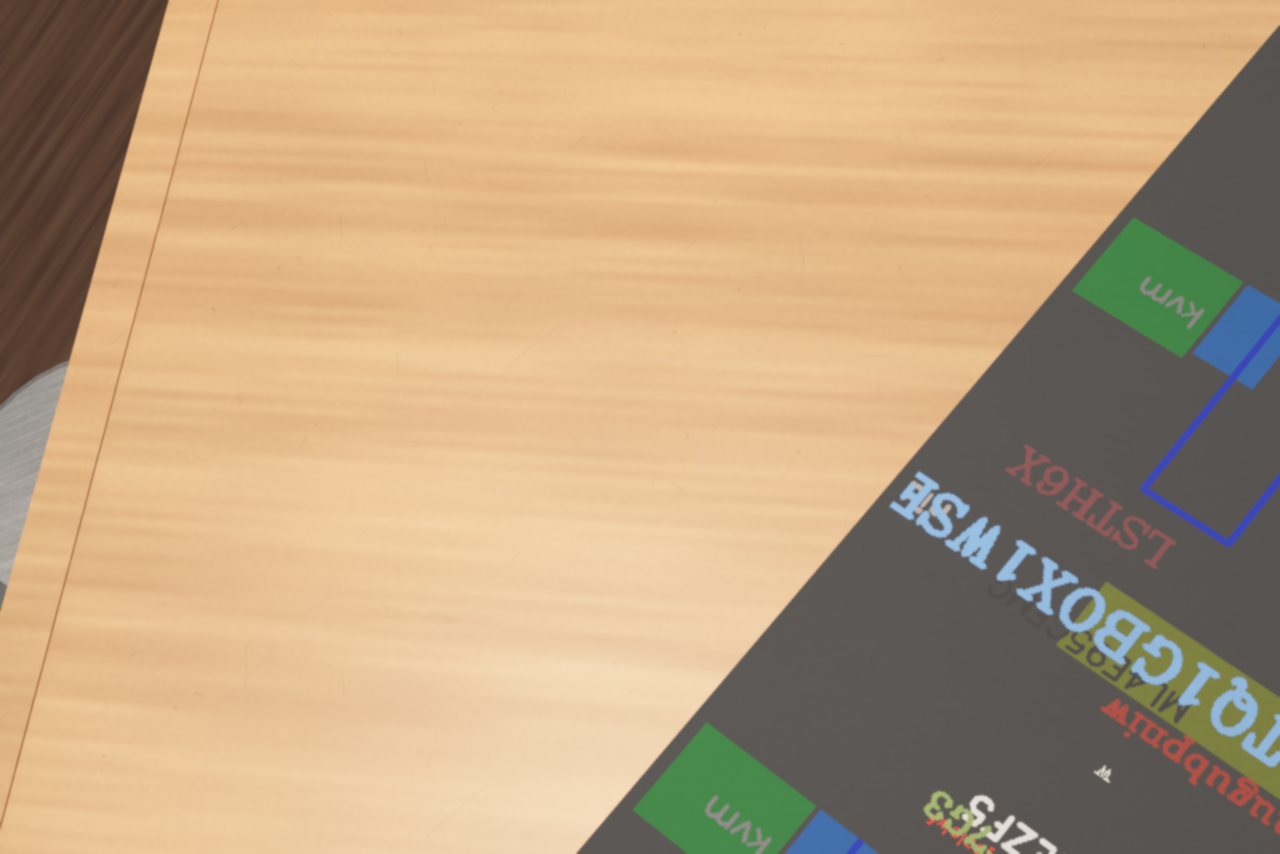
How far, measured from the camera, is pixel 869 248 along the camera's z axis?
0.884ft

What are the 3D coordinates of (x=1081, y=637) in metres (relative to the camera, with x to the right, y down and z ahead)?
(0.047, 0.022, 0.230)

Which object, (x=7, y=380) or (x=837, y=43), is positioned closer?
(x=837, y=43)

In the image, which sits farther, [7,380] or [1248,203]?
[7,380]

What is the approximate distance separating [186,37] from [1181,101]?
0.438 ft

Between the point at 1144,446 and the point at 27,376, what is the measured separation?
0.44 meters

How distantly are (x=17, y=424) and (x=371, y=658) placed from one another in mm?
235

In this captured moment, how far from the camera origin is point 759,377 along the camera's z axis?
26.3cm

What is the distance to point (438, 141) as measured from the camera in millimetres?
285

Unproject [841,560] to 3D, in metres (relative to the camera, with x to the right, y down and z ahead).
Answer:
(0.022, 0.015, 0.238)

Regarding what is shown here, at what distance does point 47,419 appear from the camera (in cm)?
46.3

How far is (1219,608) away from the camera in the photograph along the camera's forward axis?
0.754 ft

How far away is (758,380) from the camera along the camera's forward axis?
26.3 centimetres

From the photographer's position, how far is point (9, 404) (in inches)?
18.32

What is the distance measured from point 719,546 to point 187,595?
6.4 centimetres

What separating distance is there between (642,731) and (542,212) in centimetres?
7.2

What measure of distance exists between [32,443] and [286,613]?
0.730 ft

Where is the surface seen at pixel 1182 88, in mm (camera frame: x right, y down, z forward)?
(69, -43, 274)

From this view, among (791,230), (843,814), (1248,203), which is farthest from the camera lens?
(791,230)

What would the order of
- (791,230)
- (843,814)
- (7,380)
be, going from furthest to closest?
(7,380), (791,230), (843,814)

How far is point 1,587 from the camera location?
0.45 meters

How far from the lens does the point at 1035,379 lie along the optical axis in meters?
0.24
